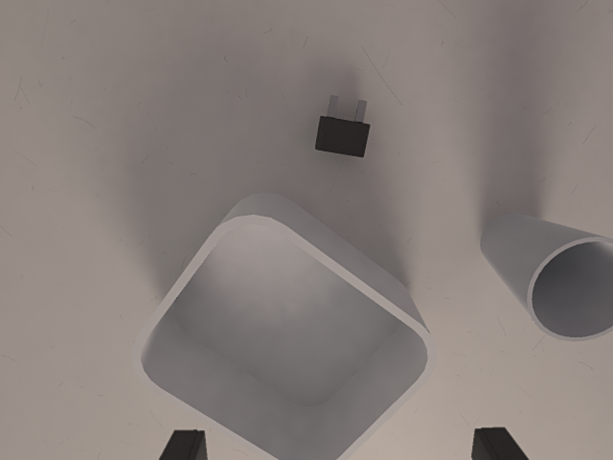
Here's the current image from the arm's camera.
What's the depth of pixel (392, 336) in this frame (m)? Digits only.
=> 0.366
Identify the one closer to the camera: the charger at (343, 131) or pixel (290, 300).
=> charger at (343, 131)
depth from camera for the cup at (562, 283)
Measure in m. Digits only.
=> 0.301
